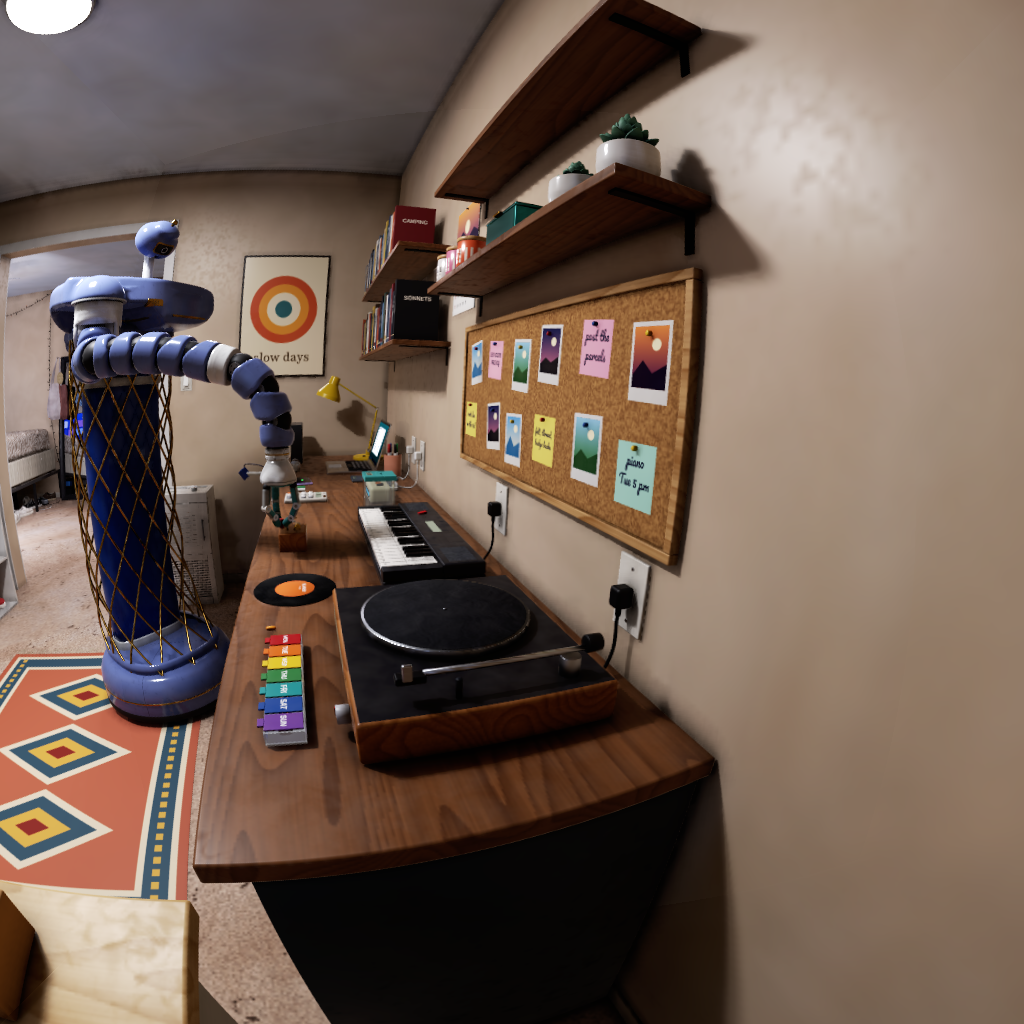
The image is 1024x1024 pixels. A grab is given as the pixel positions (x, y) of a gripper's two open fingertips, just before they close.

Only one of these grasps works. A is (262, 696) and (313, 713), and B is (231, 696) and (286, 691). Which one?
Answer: A

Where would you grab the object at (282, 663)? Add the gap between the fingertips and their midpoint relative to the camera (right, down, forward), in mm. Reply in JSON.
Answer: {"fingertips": [[256, 688], [310, 685]], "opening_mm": 78, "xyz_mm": [-317, 243, 637]}

